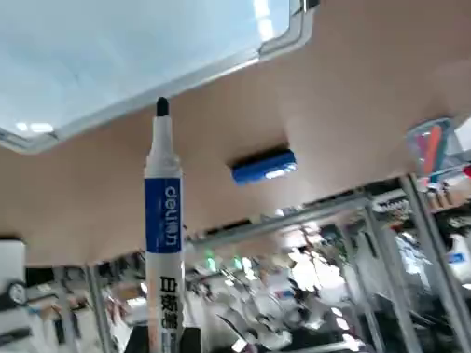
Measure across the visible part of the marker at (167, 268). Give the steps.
Actual size ≈ 1.4 cm
Edges: (146, 268), (183, 268)
Size in pixels = 183 − 146 = 37 px
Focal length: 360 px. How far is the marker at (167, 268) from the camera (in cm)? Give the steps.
Depth = focal length × actual size ÷ size in pixels = 360 × 1.4 ÷ 37 = 13.6 cm
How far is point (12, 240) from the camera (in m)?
0.789
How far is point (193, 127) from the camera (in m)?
0.456
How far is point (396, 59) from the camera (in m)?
0.415
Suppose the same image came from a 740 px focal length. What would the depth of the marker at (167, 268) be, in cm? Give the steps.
Depth = focal length × actual size ÷ size in pixels = 740 × 1.4 ÷ 37 = 28.0 cm
